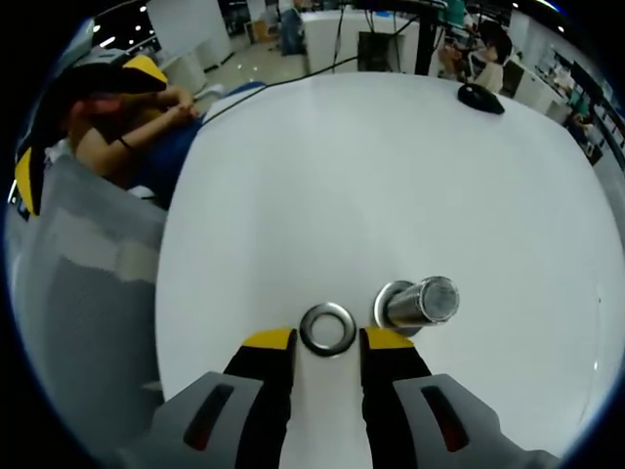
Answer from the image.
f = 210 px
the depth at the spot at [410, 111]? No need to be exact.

Depth: 21 centimetres.

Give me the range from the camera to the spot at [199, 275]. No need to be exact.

The camera is 15 centimetres from the spot at [199, 275].

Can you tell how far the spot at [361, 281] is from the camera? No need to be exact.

14 centimetres.

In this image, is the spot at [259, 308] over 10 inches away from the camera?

nope

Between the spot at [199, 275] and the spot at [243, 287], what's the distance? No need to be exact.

About 4 centimetres, straight-line.

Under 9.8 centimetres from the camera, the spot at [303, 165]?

nope

